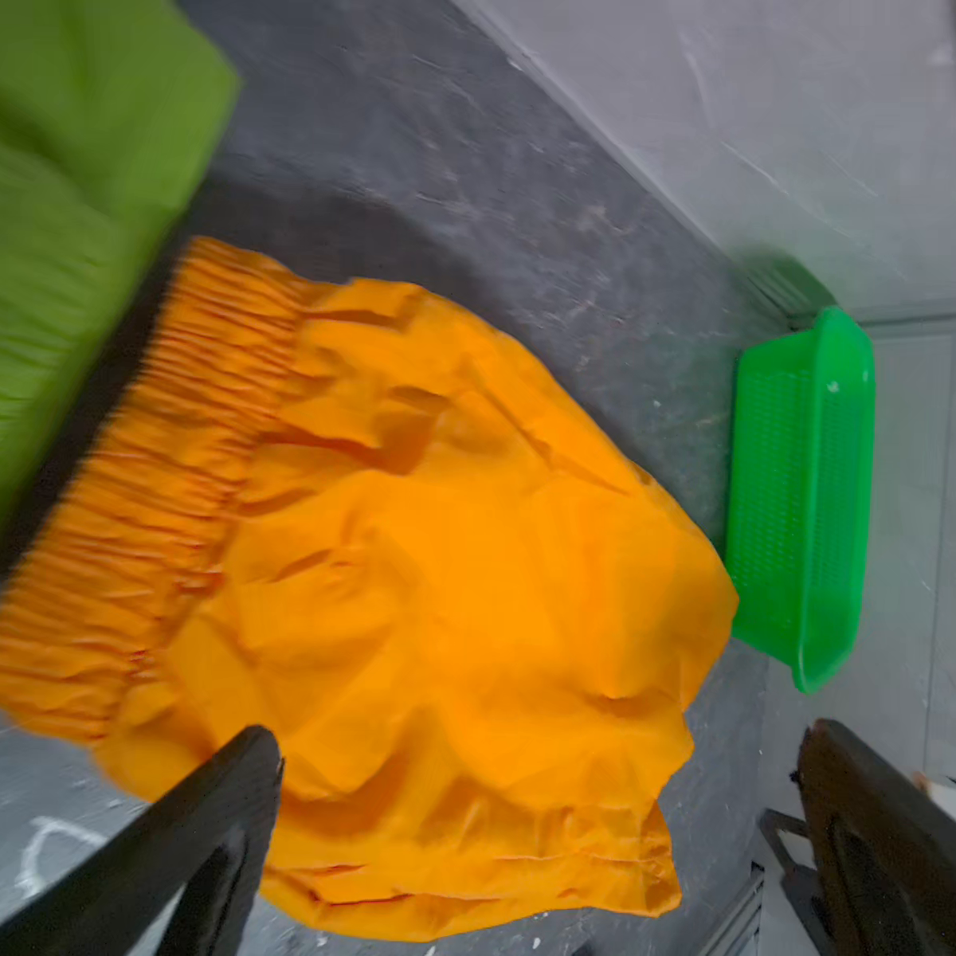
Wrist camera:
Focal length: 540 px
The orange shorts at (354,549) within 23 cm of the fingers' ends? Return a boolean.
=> True
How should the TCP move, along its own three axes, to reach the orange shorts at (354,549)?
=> 7.4 cm to the left / 4.2 cm down / 11.9 cm forward
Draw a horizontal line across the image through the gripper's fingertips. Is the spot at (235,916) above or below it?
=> Below
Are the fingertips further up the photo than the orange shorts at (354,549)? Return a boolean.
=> False
